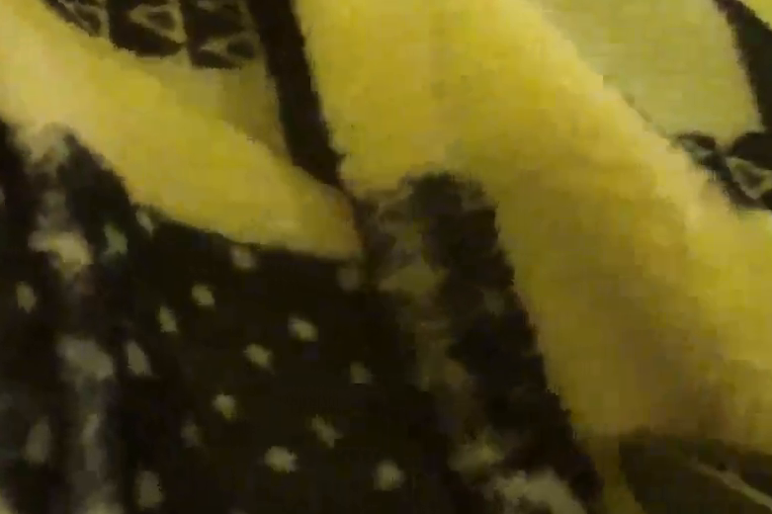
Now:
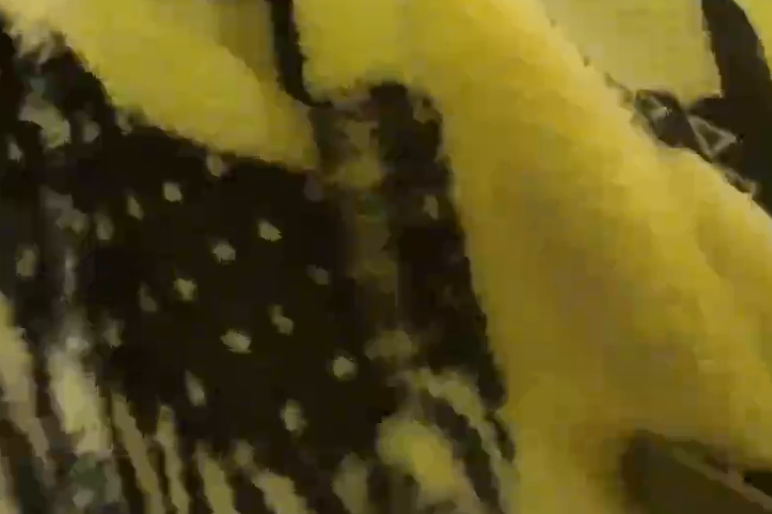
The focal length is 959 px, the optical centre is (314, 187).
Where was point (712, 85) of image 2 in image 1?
[751, 120]
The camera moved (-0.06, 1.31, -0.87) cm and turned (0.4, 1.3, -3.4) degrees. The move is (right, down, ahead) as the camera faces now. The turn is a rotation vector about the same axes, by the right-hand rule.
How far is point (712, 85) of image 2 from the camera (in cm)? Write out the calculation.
Same point in image 1: (751, 120)
Lens distortion: too large to triangulate
Depth by eye ≈ 18.1 cm
